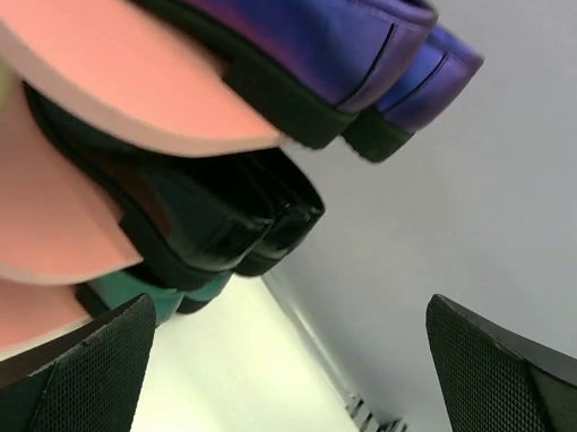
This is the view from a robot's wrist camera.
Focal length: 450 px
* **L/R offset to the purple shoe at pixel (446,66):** 106 mm to the right.
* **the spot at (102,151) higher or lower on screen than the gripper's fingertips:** Higher.
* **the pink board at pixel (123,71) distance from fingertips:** 144 mm.
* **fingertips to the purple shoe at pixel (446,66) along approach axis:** 208 mm.
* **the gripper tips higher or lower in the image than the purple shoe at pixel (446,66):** Lower.
